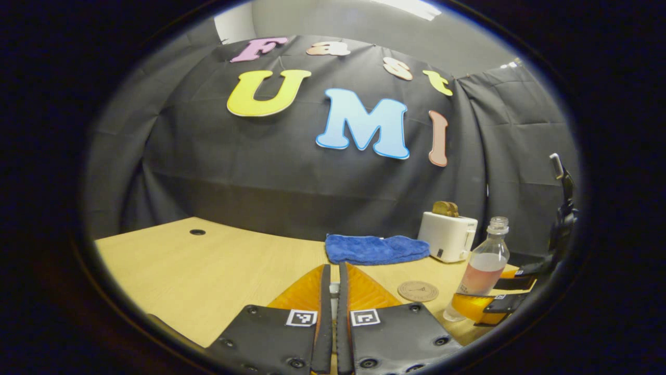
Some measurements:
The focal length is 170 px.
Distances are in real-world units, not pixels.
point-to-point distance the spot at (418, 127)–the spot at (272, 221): 63.9cm
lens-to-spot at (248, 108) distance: 46.7cm
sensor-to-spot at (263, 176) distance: 49.1cm
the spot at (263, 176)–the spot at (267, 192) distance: 5.7cm
